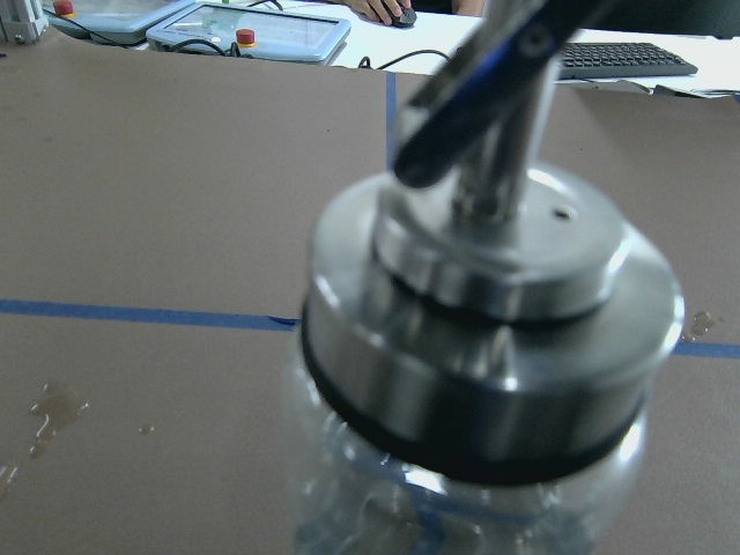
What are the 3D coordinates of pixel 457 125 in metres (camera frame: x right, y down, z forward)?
(0.018, -0.032, 0.113)

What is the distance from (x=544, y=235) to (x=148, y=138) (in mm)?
381

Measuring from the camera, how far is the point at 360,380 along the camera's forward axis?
142 millimetres

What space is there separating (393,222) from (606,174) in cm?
37.1

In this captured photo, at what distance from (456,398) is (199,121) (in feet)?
1.35

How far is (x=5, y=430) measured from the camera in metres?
0.23

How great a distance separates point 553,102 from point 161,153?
15.79 inches

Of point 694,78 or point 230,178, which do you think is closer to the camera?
point 230,178

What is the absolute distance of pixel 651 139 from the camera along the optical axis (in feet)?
1.71

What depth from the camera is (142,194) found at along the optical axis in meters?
0.37

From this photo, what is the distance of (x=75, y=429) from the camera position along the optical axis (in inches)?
9.08

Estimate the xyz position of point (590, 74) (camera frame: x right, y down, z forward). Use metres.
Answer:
(0.382, -0.352, 0.933)

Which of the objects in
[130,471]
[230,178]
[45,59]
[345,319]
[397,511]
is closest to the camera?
[345,319]

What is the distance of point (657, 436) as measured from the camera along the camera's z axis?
25.4 centimetres

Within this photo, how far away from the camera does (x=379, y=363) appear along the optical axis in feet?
0.45

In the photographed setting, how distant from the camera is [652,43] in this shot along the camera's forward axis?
1.10 meters

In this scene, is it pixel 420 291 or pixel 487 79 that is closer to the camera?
pixel 487 79

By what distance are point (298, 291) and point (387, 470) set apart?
5.90 inches

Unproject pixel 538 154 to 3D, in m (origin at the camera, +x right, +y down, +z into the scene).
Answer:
(0.148, -0.108, 0.475)

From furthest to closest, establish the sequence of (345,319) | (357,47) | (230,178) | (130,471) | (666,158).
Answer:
(357,47)
(666,158)
(230,178)
(130,471)
(345,319)

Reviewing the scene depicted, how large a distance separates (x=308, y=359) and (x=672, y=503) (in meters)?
0.18

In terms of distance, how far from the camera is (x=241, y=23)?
3.024 feet

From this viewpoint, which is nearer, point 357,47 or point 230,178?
point 230,178
